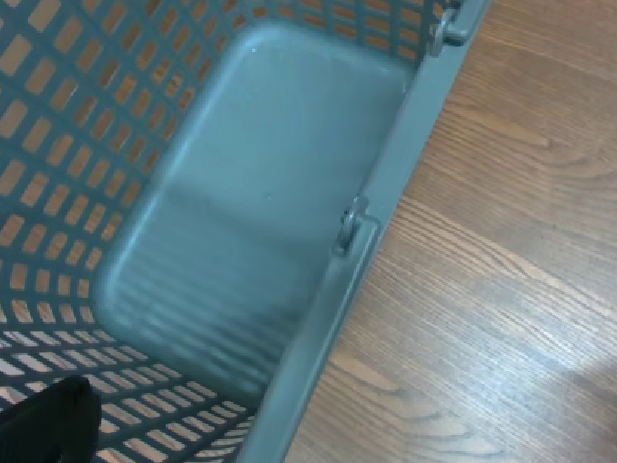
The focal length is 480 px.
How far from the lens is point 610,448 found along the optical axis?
1.260 feet

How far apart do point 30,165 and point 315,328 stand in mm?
293

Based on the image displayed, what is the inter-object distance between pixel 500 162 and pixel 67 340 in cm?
42.1

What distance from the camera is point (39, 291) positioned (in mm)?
421

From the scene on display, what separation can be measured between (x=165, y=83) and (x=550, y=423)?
46.2 cm

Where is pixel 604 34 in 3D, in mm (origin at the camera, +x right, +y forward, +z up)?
(316, 485, 211)

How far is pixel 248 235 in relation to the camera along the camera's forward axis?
1.569 feet

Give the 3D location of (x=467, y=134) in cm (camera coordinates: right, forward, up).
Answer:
(16.5, 48.5, 10.0)

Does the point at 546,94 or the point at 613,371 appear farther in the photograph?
the point at 546,94

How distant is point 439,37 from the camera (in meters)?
0.205

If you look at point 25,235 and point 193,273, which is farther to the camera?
point 193,273

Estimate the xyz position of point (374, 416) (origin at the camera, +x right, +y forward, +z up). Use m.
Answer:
(0.060, 0.431, -0.167)

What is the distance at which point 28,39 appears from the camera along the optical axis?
1.098 feet

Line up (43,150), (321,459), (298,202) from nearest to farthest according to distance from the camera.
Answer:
(43,150) < (321,459) < (298,202)

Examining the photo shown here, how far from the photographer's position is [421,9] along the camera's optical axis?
0.401 m

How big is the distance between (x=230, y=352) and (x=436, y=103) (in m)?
0.325

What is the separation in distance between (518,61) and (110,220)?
0.444 meters

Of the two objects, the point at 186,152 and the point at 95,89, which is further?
the point at 186,152

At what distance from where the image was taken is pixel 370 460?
42.1cm

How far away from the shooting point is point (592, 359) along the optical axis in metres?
0.405

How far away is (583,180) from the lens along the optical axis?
449mm

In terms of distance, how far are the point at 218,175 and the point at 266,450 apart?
0.359m

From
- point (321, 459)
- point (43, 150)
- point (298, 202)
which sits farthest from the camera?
point (298, 202)
